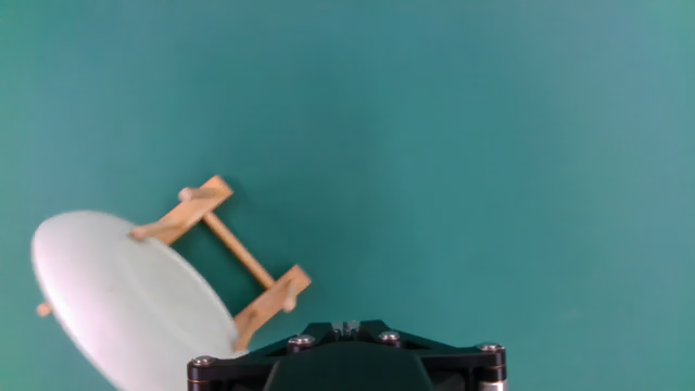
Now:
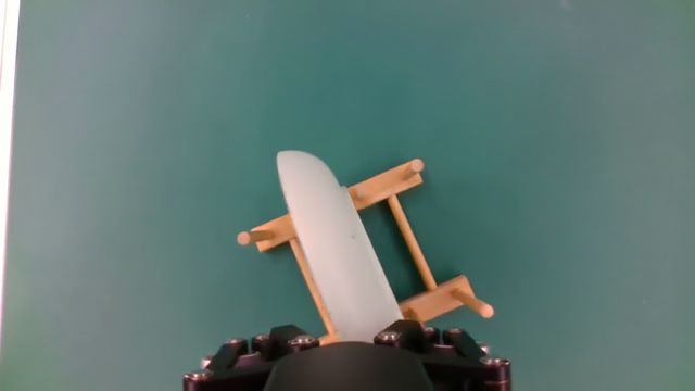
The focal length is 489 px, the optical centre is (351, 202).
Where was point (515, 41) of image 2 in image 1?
[278, 36]
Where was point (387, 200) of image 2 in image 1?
[203, 219]
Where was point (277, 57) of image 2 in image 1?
[53, 113]
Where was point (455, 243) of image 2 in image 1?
[279, 239]
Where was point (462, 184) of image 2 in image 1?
[269, 183]
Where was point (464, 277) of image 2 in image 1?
[297, 266]
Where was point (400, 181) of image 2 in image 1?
[207, 200]
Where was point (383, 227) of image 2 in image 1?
[210, 243]
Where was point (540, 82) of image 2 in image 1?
[312, 68]
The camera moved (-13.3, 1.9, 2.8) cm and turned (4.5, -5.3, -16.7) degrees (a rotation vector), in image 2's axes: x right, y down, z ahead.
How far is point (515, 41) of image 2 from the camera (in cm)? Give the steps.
In image 1: (278, 36)
Lens distortion: small
Without the rotation = (278, 36) rotated by (-4.5, 5.3, 16.7) degrees = (368, 71)
Parallax in x = 368 - 515 = -147 px
Pixels from centre = 368 - 351 = 17 px
Depth = (focal length × move right - pixels from centre × move ahead) / parallax = (489 × (-13.3) - 17 × 2.8) / (-147) = (-6503.7 - 47.6) / (-147) = -6551.3 / (-147) = 44.6 cm
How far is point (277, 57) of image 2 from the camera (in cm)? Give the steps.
In image 1: (53, 113)
Lens distortion: small
Without the rotation = (53, 113) rotated by (-4.5, 5.3, 16.7) degrees = (145, 85)
Parallax in x = 145 - 277 = -132 px
Pixels from centre = 145 - 351 = -206 px
Depth = (focal length × move right - pixels from centre × move ahead) / parallax = (489 × (-13.3) - (-206) × 2.8) / (-132) = (-6503.7 - (-576.8)) / (-132) = -5926.9 / (-132) = 44.9 cm
